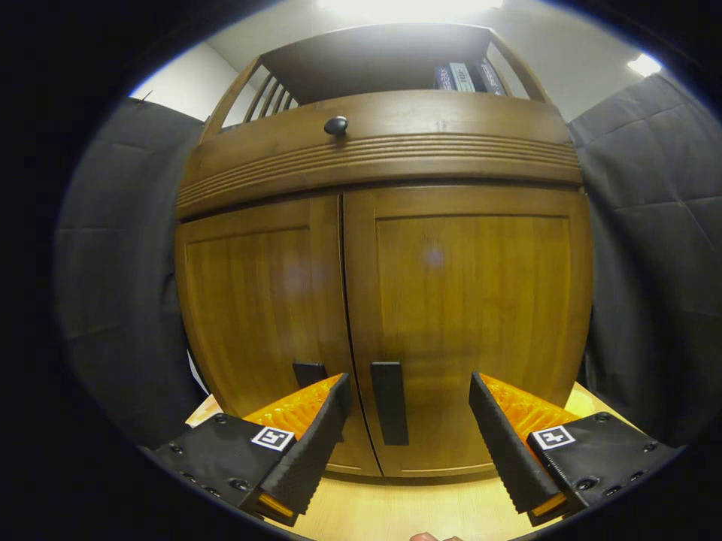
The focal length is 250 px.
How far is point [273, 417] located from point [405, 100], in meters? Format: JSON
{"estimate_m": 0.340}

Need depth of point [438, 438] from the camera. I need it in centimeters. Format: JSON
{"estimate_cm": 23.2}

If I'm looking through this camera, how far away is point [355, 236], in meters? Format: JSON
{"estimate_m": 0.231}

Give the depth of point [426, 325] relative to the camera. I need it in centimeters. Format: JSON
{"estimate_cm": 22.2}

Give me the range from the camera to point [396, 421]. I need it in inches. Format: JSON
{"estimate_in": 8.7}

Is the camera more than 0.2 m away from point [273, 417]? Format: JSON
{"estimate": false}

